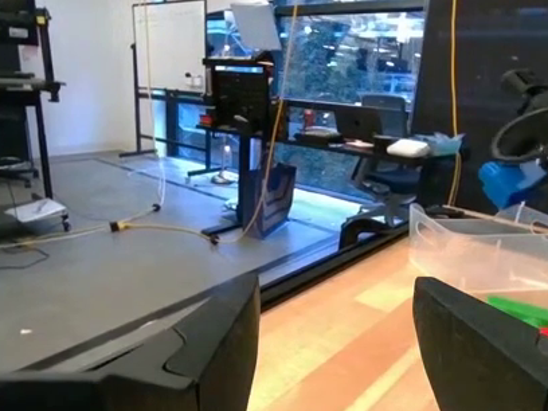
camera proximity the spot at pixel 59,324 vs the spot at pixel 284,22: the spot at pixel 59,324
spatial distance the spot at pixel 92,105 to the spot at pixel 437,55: 341cm
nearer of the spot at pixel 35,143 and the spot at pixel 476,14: the spot at pixel 476,14
